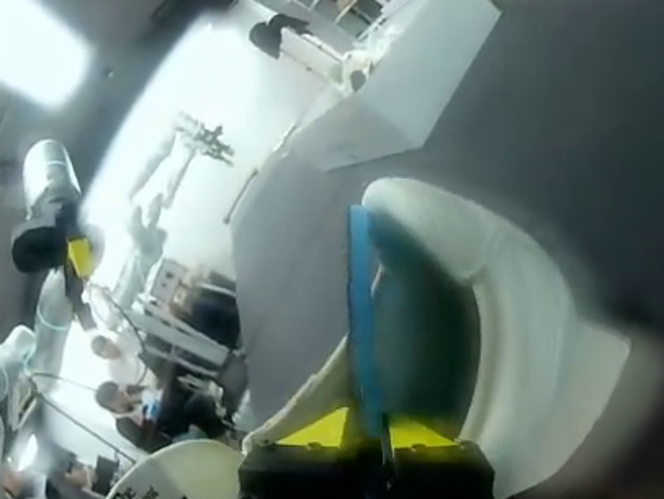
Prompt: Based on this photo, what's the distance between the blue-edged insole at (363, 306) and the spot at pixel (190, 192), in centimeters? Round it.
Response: about 456 centimetres

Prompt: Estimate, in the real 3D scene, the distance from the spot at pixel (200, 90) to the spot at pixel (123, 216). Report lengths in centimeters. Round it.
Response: about 349 centimetres

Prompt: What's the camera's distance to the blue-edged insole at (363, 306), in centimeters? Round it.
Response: about 11 centimetres

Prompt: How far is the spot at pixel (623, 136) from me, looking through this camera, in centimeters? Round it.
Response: about 15 centimetres

